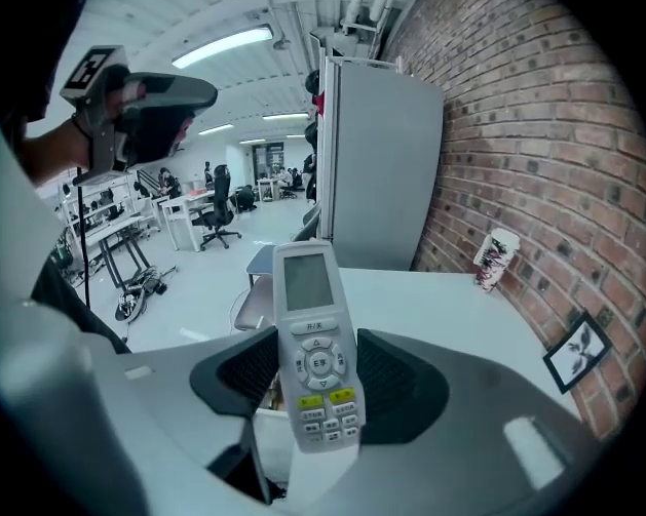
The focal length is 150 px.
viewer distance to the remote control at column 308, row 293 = 10 centimeters.
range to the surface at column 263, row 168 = 420 centimeters.
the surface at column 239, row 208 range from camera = 361 centimeters.
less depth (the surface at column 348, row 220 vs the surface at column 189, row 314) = The surface at column 348, row 220.
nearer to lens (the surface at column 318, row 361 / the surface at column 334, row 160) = The surface at column 318, row 361.
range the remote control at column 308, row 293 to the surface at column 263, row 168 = 530 centimeters.
